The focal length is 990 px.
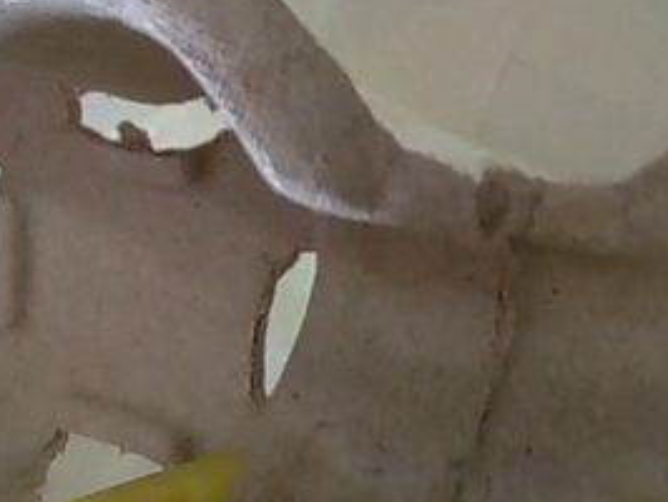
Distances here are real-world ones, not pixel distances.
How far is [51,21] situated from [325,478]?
0.044 meters

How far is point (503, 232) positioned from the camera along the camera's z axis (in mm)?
73

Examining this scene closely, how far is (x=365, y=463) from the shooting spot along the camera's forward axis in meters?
0.076

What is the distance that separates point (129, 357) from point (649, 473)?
66 mm

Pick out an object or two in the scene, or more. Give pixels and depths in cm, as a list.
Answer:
- pulp cup carrier [498, 377]: 7.4 cm

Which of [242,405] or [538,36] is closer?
[242,405]

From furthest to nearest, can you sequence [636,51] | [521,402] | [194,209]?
[636,51]
[194,209]
[521,402]

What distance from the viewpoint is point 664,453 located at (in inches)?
2.93

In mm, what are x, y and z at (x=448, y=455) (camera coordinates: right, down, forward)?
(9, 15, 74)

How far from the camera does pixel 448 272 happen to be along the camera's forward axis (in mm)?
76

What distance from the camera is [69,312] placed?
0.393 ft

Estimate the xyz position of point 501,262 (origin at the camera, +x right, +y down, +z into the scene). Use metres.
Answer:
(0.013, 0.001, 0.075)

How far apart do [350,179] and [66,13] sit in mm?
28

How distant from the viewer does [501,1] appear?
0.343 meters

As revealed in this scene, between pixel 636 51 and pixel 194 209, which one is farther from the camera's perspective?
pixel 636 51

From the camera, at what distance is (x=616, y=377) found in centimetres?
7.5

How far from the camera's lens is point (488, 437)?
74 mm

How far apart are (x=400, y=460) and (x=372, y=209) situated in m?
0.019
